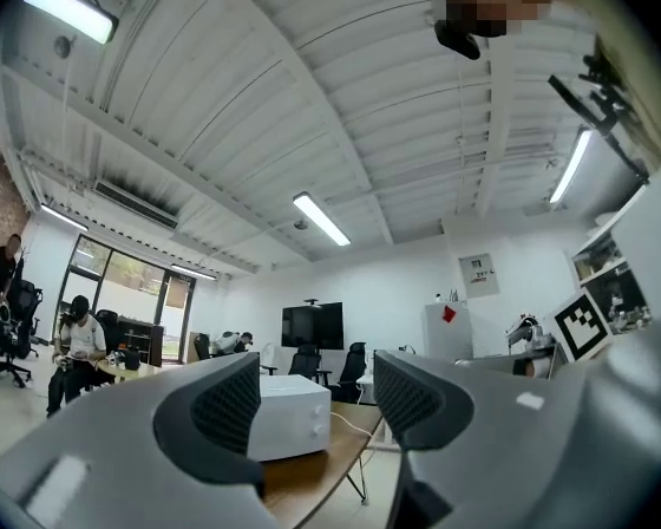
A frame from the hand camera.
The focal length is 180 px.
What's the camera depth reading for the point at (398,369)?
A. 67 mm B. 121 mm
A.
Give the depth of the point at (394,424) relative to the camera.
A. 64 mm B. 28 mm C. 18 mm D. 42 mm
A.
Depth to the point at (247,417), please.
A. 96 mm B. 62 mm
B.
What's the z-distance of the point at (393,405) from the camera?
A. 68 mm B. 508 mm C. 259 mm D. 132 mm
A.
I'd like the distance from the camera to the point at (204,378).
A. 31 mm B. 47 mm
B.
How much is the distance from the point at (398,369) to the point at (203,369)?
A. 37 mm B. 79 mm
B.
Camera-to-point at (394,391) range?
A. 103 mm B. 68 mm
B.
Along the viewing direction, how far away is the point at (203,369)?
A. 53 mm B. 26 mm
A.
